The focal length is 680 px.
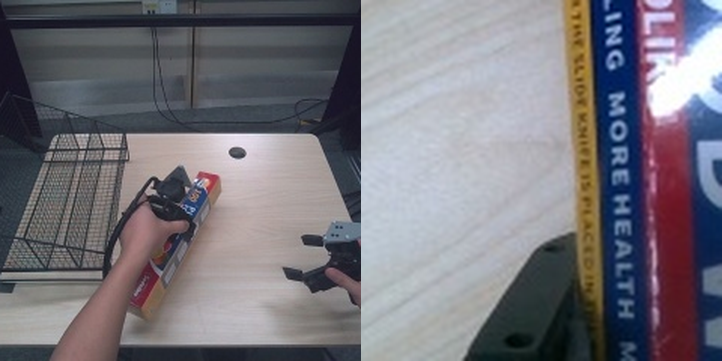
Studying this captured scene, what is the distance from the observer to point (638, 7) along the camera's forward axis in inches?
3.11

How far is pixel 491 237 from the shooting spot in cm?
18.0

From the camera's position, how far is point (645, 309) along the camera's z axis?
3.02 inches

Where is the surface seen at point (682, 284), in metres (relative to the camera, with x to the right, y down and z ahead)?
(0.016, 0.012, 0.075)

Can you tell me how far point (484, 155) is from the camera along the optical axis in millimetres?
181

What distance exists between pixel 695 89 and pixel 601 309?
2.8cm

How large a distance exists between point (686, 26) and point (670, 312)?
0.033 meters

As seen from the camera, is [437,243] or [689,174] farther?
[437,243]

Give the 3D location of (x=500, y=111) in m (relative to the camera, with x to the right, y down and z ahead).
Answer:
(-0.009, -0.017, 0.182)

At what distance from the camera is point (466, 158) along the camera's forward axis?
182 mm

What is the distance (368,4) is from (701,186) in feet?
0.430

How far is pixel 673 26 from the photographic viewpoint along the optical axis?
78 mm

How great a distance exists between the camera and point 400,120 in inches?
7.20

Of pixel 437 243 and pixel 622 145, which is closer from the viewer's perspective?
pixel 622 145

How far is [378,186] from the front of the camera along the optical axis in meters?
0.183

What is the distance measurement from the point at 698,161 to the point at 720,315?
0.058 ft

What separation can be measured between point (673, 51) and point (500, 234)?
4.29 inches

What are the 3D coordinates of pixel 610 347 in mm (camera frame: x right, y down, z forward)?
(8, 19, 79)

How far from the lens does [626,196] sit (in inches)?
3.09
